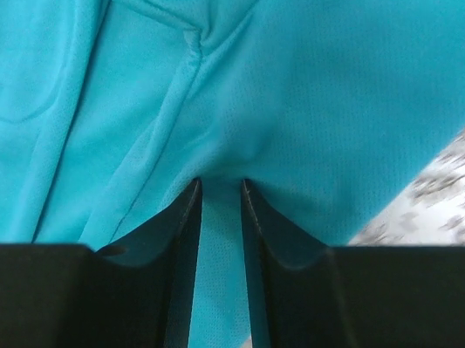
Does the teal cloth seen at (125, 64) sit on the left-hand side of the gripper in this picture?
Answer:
yep
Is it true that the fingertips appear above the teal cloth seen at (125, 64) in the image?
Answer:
nope
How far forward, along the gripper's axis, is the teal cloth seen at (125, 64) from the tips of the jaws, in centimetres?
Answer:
5.3 centimetres
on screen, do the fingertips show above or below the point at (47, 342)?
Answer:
above
